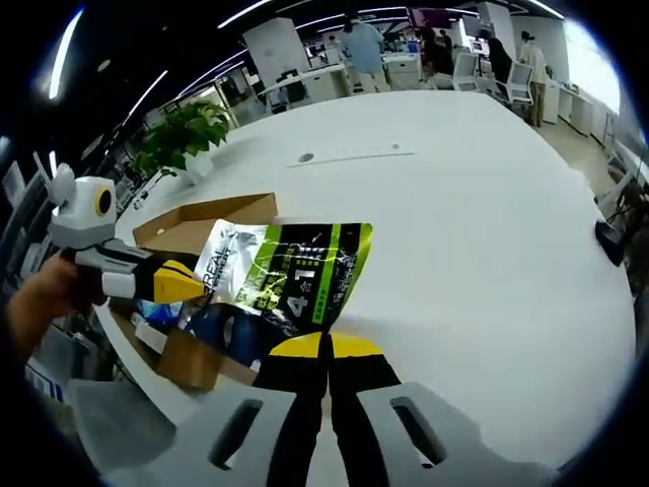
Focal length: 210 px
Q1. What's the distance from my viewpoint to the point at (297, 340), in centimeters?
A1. 9.7 centimeters.

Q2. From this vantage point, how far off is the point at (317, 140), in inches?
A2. 21.5 inches.

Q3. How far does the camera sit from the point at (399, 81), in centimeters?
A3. 207.4 centimeters.

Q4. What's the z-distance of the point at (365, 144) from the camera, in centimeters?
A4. 45.7 centimeters.

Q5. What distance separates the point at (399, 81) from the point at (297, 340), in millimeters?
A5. 3025 millimeters.

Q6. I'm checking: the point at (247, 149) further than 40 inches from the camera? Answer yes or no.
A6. No.

